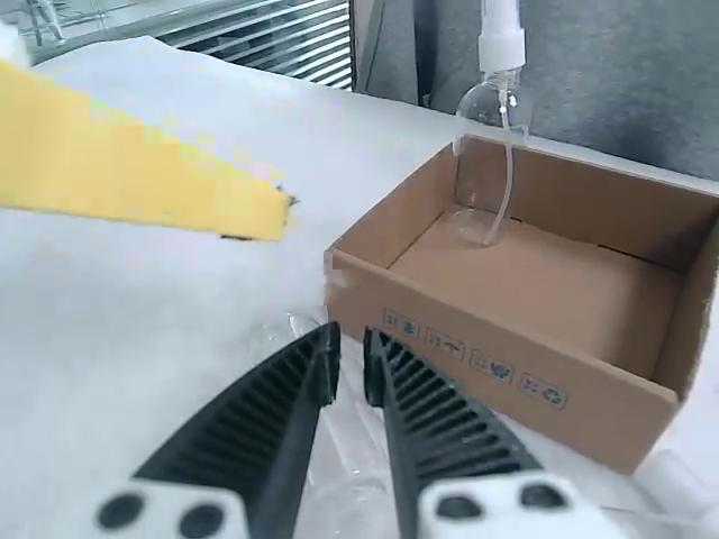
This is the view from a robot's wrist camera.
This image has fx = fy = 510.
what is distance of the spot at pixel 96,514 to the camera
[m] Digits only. 0.070
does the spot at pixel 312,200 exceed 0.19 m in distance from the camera Yes.
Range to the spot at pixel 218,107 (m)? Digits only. 0.484
